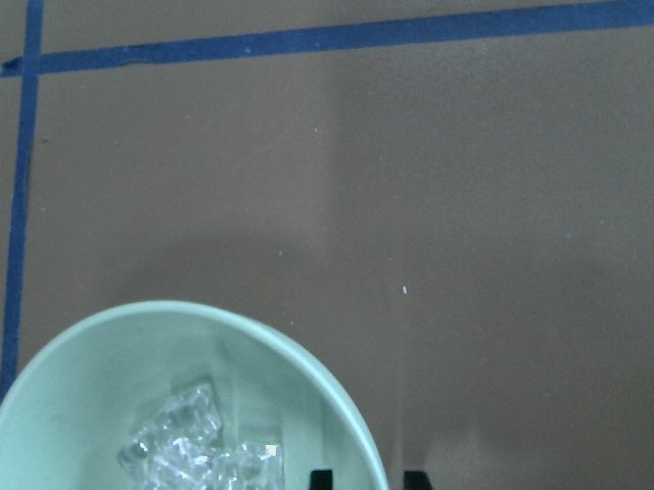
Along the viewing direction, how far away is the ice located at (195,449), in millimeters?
about 185 millimeters
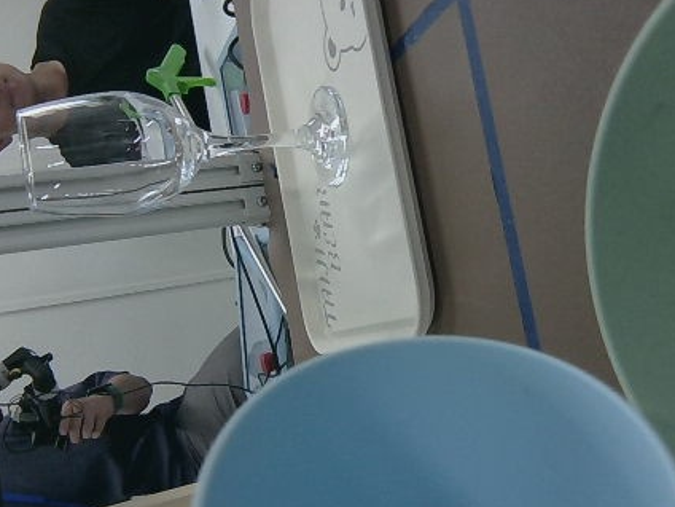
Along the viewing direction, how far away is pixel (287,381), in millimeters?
about 185 millimeters
